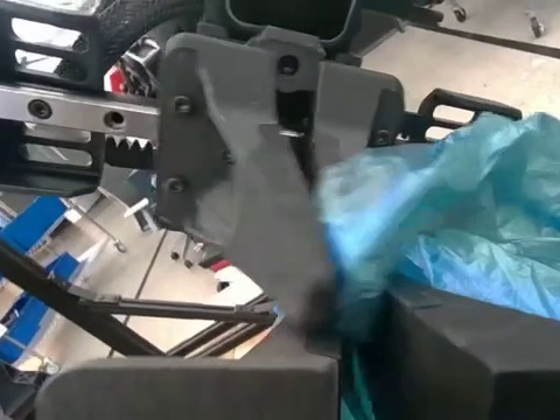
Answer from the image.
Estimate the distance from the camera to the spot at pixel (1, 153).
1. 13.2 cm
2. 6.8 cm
1

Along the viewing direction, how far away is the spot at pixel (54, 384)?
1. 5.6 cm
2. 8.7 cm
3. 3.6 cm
3

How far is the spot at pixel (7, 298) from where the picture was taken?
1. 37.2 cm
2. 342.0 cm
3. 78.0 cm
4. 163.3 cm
2

